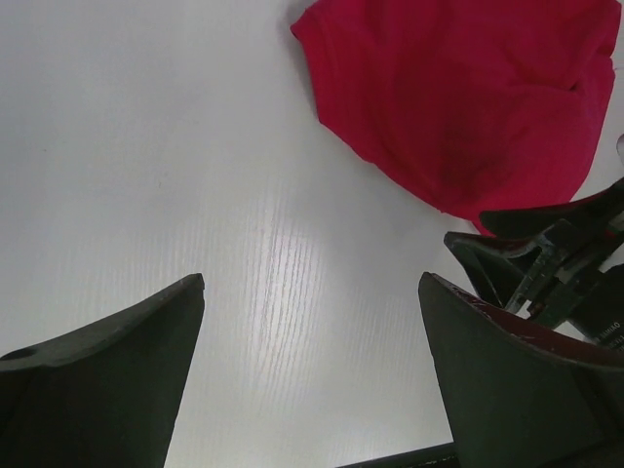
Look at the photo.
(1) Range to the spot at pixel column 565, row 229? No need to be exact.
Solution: Depth: 0.20 metres.
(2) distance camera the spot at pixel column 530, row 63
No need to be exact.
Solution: About 0.33 metres from the camera.
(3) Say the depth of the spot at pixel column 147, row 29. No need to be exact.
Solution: Close to 0.22 metres.
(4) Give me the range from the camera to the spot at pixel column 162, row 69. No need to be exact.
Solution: Somewhere near 0.23 metres.
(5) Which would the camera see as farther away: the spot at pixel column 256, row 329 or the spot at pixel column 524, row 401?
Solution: the spot at pixel column 256, row 329
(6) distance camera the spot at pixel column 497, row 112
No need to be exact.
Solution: The spot at pixel column 497, row 112 sits about 0.32 metres away.
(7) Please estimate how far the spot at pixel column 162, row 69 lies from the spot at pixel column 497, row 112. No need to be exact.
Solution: Around 0.26 metres, point to point.
